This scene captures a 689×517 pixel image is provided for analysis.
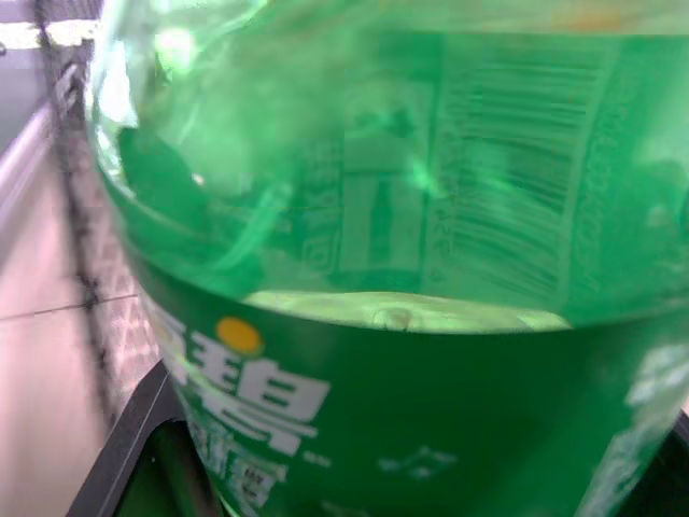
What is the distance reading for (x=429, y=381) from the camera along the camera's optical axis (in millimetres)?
44

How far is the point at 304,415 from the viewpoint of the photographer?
0.167ft

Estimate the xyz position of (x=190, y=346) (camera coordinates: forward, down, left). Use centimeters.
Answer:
(5.4, 1.1, 2.0)

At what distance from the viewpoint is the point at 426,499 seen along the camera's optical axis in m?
0.054

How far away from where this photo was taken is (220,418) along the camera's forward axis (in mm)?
59

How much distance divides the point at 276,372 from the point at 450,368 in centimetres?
2.0

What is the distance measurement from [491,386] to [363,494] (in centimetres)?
2.6

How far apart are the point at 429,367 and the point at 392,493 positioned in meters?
0.022

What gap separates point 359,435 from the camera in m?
0.049

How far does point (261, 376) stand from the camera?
50mm

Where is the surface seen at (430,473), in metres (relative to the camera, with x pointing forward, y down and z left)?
(0.050, 0.026, -0.010)

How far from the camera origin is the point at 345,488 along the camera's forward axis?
0.185 ft

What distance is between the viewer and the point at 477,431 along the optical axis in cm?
4.7

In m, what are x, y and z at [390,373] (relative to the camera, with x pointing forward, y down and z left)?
(0.045, 0.012, -0.005)

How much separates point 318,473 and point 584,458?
0.114 feet

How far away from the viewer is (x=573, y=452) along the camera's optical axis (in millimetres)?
53
